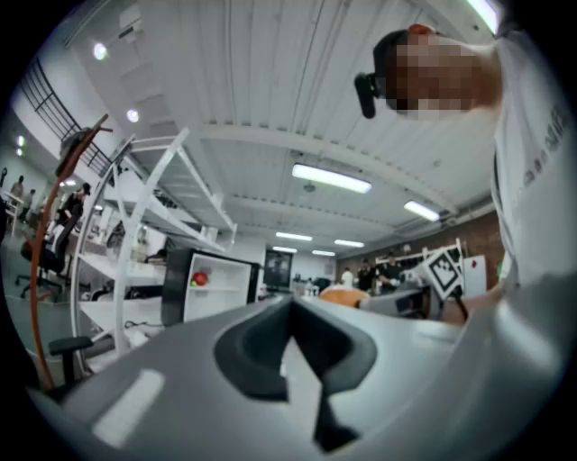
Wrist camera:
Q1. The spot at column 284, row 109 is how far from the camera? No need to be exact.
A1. Somewhere near 49 inches.

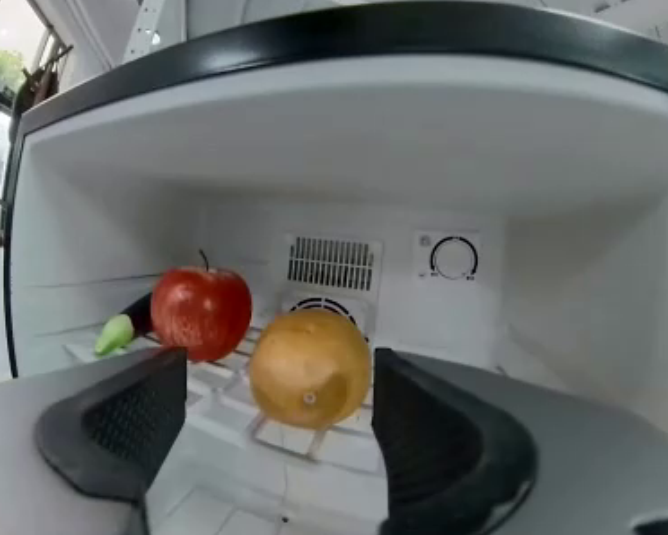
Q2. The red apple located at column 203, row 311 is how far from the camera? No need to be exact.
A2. Somewhere near 7 inches.

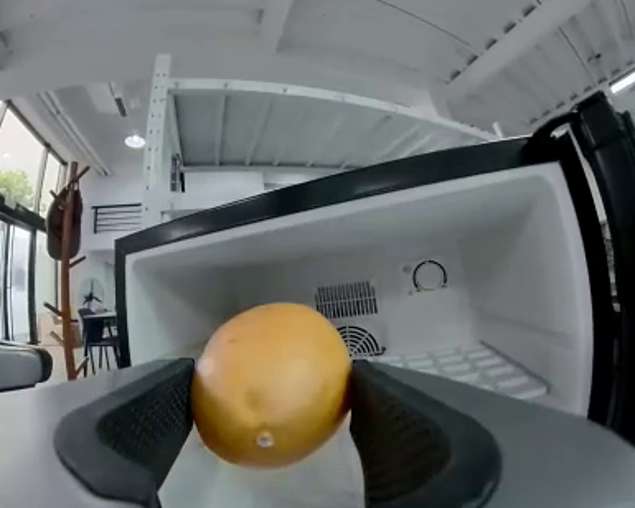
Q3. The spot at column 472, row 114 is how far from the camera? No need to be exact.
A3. Somewhere near 99 inches.

